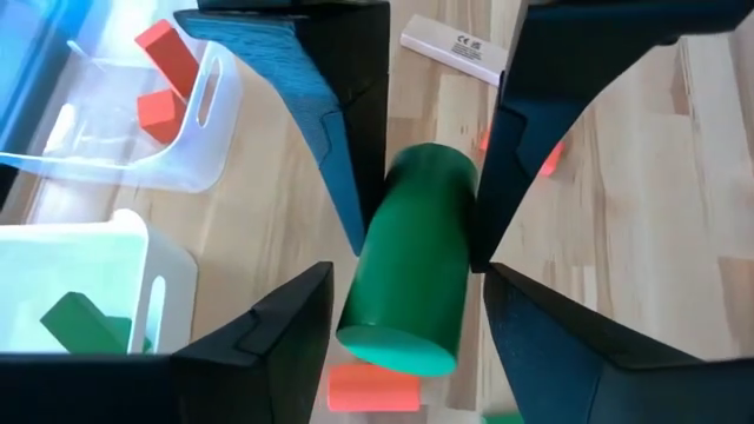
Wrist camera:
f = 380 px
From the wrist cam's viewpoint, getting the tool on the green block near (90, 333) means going down.
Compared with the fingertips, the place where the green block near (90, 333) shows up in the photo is lower.
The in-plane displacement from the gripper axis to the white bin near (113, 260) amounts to 22 cm to the left and 8 cm down.
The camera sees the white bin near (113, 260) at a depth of 30 cm.
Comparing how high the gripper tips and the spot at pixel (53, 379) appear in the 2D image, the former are higher.
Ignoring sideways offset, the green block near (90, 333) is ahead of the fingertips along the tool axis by 11 cm.
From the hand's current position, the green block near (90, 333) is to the left.
